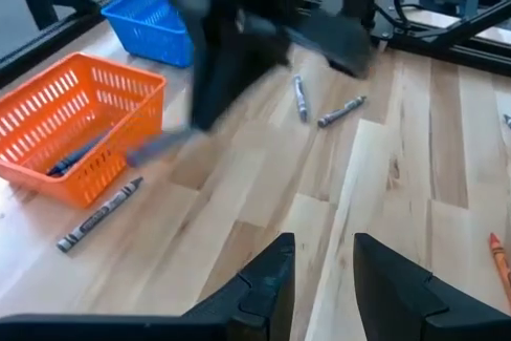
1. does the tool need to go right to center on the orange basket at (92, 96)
no
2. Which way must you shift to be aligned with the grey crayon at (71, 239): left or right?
Left for the grey crayon at (71, 239).
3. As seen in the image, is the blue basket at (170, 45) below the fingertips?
No.
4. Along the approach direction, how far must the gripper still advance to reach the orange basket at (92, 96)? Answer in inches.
Around 11.6 in to go.
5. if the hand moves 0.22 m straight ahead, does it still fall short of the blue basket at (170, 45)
yes
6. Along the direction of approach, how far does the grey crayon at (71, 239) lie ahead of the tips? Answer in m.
The grey crayon at (71, 239): 0.150 m.
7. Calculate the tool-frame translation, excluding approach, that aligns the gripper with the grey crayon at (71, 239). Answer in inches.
The in-plane displacement from the gripper axis to the grey crayon at (71, 239) amounts to 7.7 in to the left and 3.0 in down.
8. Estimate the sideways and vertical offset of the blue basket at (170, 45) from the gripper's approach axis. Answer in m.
The sideways and vertical offset from the gripper's axis to the blue basket at (170, 45) is 0.171 m to the left and 0.083 m up.
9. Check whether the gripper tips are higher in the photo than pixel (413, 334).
Yes.
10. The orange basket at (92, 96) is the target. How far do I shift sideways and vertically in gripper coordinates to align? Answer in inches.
Shift 9.5 in to the left and 1.1 in up.
